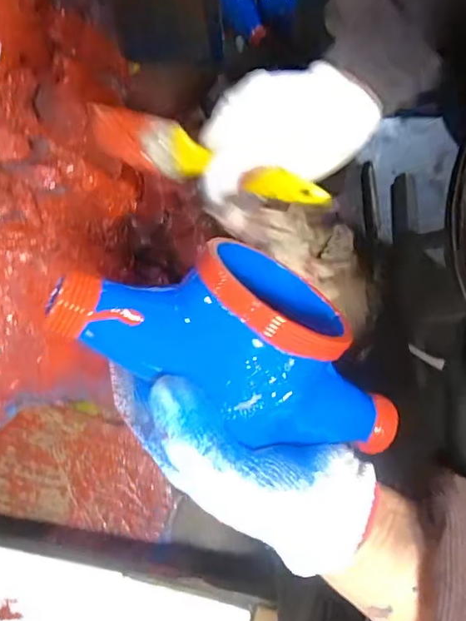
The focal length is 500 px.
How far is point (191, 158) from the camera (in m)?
0.343
